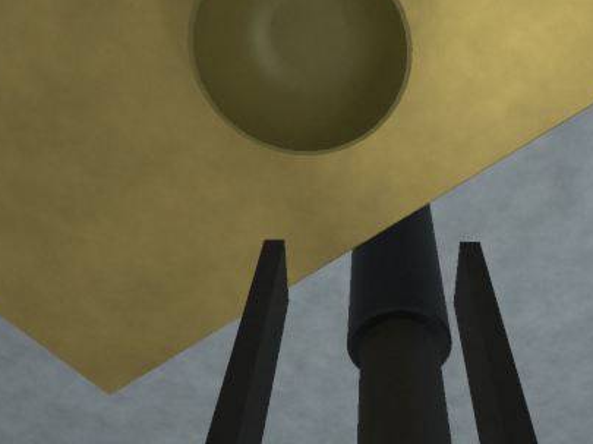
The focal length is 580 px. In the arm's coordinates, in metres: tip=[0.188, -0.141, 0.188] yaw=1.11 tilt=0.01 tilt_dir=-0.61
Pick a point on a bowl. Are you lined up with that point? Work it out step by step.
Bowl: pixel (299, 44)
Where the gripper would land: (373, 10)
Offset right in the image ~ -0.048 m
Offset up in the image ~ -0.025 m
Image right, in the arm's axes = (cos(yaw), sin(yaw)) = (cos(1.11), sin(1.11)) = (0.445, 0.896)
Image up, in the arm's axes = (-sin(yaw), cos(yaw)) = (-0.896, 0.445)
Move = offset right * image right + offset up * image up = -0.048 * (0.445, 0.896) + (-0.025) * (-0.896, 0.445) = (0.001, -0.054) m
New position = tip + move = (0.188, -0.141) + (0.001, -0.054) = (0.189, -0.195) m
Distance to move = sqrt(0.001**2 + (-0.054)**2) = 0.054 m
Lined up (within 0.02 m)? 0.054 >= 0.02, so no
